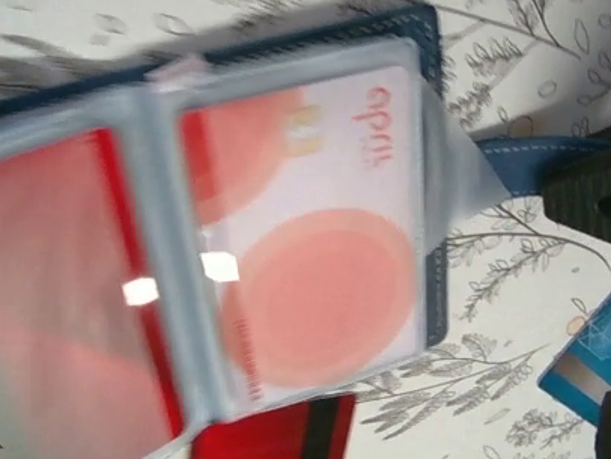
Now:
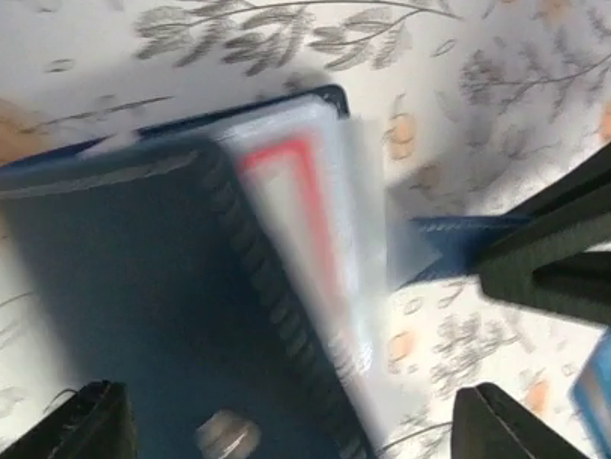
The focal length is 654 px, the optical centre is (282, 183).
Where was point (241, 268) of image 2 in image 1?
moved
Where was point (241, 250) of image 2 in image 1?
moved
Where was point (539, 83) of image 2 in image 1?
out of view
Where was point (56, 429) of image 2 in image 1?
on the gripper
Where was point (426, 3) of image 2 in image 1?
out of view
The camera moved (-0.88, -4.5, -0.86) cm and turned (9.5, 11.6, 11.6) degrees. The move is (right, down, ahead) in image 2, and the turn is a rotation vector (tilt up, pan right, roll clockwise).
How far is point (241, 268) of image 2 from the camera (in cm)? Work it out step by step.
Match in image 1: it moved, so can't triangulate
Depth by eye ≈ 9.7 cm
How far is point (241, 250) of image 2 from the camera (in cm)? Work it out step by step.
Match in image 1: it moved, so can't triangulate
Depth by eye ≈ 9.6 cm
